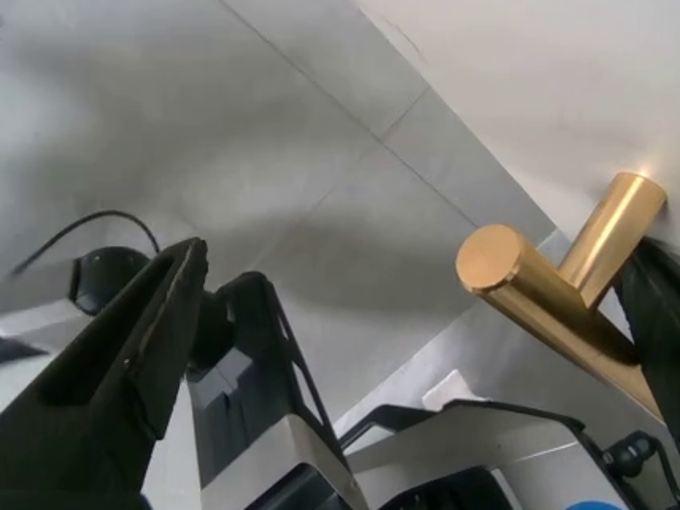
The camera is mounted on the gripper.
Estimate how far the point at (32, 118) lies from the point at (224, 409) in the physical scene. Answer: The distance is about 0.361m.
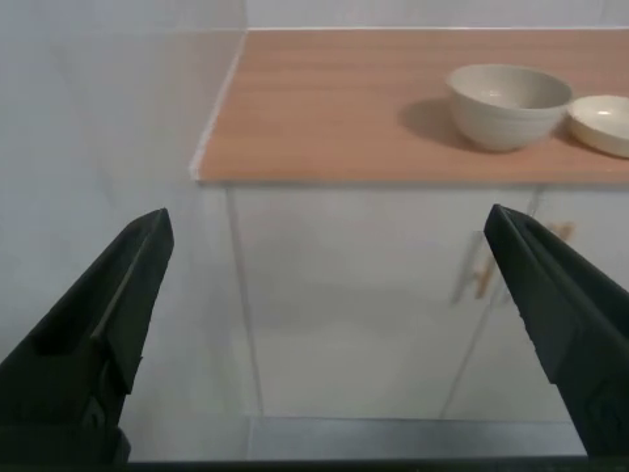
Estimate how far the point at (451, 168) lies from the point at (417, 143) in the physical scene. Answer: The distance is about 0.068m.
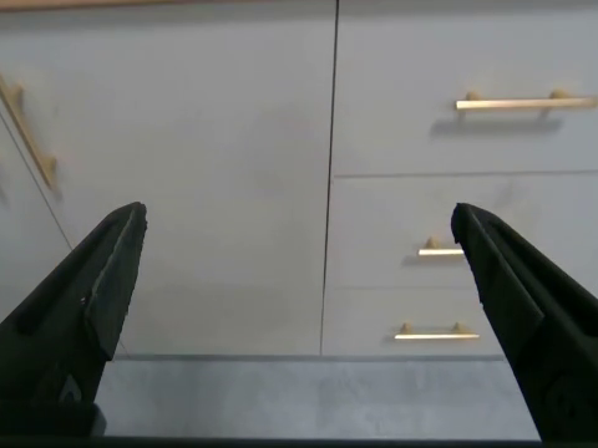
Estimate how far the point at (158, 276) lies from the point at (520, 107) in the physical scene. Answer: The distance is about 0.513m.
